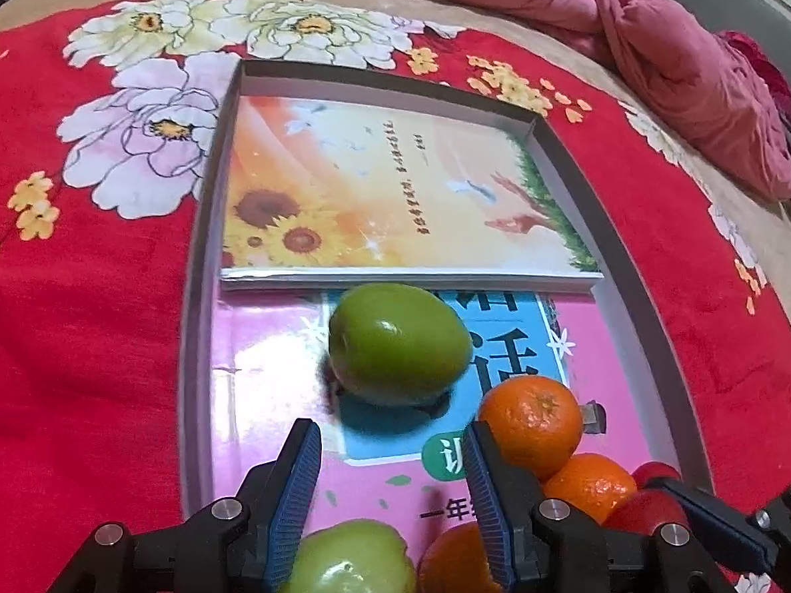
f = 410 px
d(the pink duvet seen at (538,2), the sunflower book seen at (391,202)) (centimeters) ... 60.2
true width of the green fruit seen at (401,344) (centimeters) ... 5.2
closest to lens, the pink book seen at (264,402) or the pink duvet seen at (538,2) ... pink book
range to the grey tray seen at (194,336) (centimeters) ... 13.2
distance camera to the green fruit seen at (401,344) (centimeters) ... 13.2
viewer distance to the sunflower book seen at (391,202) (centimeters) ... 20.3
